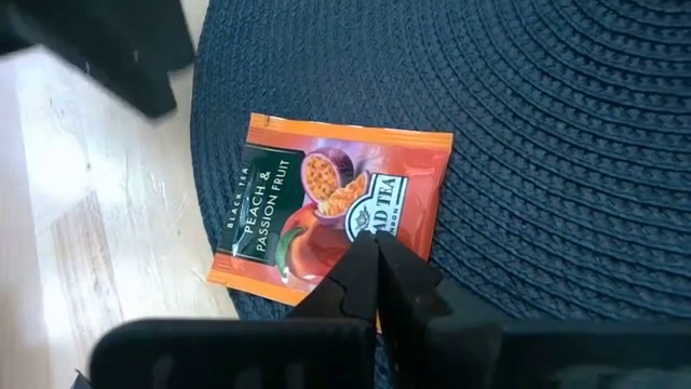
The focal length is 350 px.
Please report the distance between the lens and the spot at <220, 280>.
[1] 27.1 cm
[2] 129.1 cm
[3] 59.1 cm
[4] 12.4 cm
4
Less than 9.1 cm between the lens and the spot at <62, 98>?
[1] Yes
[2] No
2
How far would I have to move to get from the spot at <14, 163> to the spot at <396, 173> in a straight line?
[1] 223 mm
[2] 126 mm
1
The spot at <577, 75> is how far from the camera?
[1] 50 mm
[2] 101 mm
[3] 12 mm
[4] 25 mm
2
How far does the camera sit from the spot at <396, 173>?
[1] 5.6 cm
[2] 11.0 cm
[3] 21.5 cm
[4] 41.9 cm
2
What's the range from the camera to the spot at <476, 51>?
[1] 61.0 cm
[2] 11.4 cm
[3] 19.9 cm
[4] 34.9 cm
2
